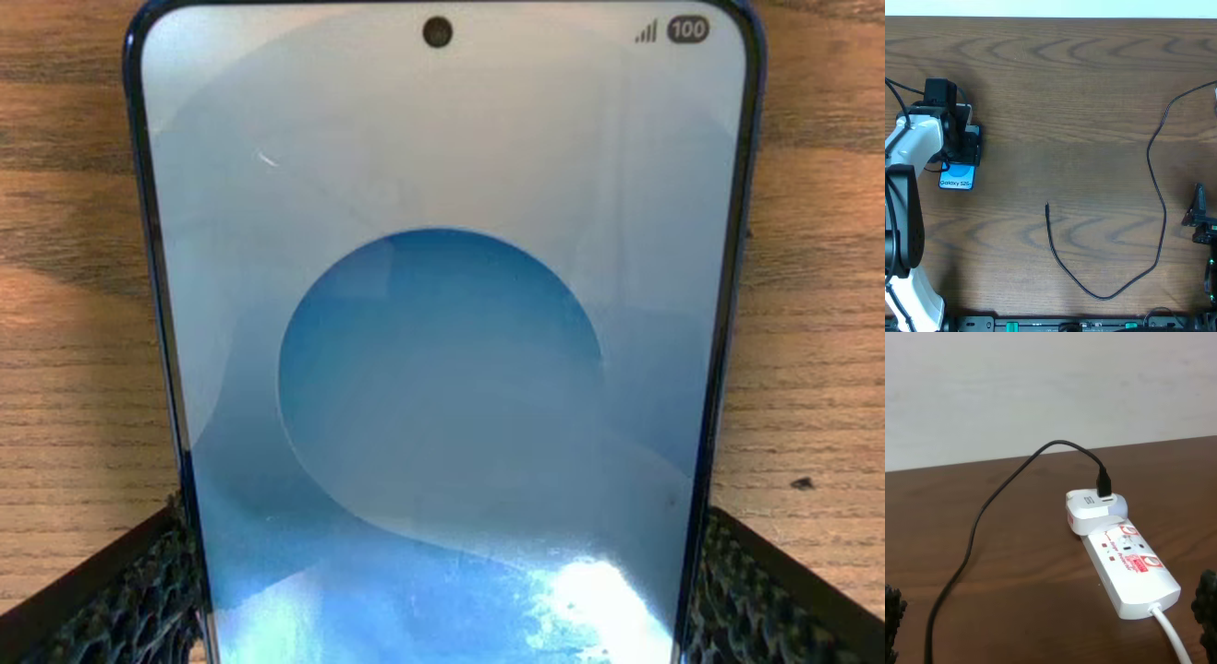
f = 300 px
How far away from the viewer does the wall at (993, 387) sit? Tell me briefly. Estimated at 21.5 inches.
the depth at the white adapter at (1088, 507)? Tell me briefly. 13.7 inches, roughly.
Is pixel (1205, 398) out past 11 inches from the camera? Yes
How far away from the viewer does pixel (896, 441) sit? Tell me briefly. Roughly 21.9 inches.
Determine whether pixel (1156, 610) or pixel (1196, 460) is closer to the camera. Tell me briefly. The closer one is pixel (1156, 610).
